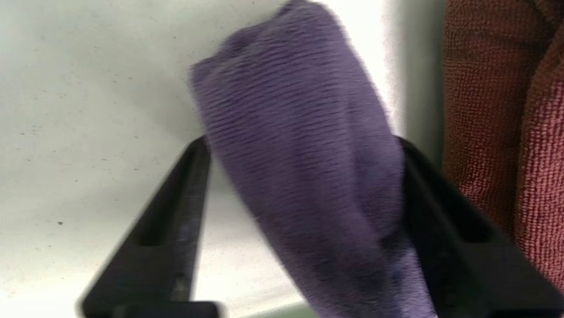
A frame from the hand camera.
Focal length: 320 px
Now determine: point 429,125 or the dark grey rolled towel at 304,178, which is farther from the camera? point 429,125
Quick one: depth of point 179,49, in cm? 11 centimeters
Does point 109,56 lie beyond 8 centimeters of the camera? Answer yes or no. yes
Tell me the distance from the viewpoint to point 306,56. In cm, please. 8 centimeters
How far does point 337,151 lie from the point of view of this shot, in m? 0.09 meters
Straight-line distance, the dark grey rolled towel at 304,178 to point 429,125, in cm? 8 centimeters
